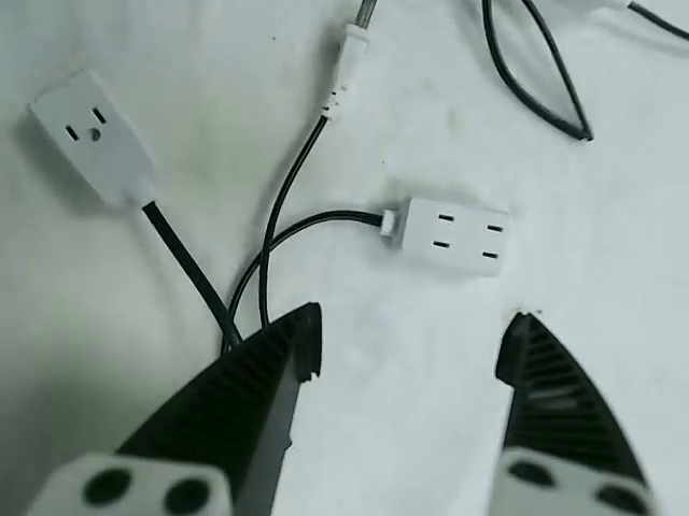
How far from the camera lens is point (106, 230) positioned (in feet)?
0.675

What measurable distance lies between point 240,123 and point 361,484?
169mm

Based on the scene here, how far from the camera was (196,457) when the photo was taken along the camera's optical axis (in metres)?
0.081

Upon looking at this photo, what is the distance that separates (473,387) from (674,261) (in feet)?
0.394

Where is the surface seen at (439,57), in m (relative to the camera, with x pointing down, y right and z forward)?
(-0.090, 0.047, 0.228)

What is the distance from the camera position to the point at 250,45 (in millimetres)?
215

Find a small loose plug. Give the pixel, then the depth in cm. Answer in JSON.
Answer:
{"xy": [351, 55], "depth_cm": 20.4}

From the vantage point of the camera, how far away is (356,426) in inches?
8.67

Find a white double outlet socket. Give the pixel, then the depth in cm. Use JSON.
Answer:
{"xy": [452, 237], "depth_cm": 20.7}

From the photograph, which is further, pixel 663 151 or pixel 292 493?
pixel 663 151

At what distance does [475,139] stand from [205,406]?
0.602 ft

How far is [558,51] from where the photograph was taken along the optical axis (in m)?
0.231

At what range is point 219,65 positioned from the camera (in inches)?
8.40

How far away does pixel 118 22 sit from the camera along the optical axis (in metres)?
0.209

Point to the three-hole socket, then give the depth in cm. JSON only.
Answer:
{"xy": [92, 135], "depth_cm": 19.4}

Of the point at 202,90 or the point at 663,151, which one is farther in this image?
the point at 663,151

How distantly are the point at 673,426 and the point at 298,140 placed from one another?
229 mm

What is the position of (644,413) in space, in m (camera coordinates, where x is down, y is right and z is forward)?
(0.079, 0.149, 0.239)

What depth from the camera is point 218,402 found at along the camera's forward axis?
0.309 ft
